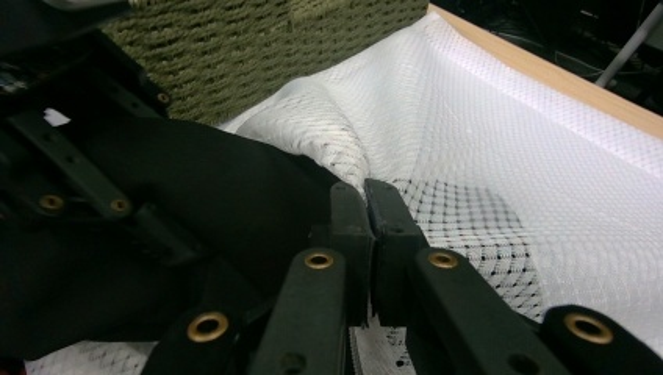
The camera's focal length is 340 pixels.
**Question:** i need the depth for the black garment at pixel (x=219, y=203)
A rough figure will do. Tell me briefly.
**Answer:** Somewhere near 14 centimetres.

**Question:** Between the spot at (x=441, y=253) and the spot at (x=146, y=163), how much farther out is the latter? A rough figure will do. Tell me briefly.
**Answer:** Something like 6 centimetres.

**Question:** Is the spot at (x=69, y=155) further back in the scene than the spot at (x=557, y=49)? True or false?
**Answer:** False.

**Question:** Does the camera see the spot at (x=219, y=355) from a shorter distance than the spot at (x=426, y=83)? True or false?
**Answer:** True.

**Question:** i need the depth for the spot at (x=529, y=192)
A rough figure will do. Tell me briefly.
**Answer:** Looks like 28 centimetres.

